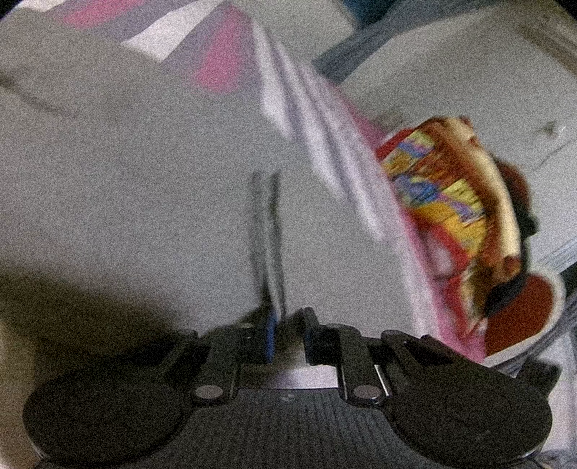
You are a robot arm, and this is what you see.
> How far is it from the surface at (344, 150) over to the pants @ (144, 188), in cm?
44.2 cm.
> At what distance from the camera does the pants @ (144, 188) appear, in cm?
13.3 cm.
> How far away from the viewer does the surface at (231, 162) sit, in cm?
19.2 cm.
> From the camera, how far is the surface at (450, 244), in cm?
66.4 cm.
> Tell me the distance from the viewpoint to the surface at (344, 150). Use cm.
49.8 cm.
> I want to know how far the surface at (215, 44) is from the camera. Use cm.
30.4 cm.
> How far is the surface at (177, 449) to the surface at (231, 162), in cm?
18.6 cm.
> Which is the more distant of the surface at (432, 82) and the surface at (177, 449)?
The surface at (432, 82).
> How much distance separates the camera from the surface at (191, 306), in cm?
12.5 cm.
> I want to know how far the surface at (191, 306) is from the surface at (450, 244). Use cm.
74.2 cm.
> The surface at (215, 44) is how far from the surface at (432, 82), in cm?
185.8 cm.
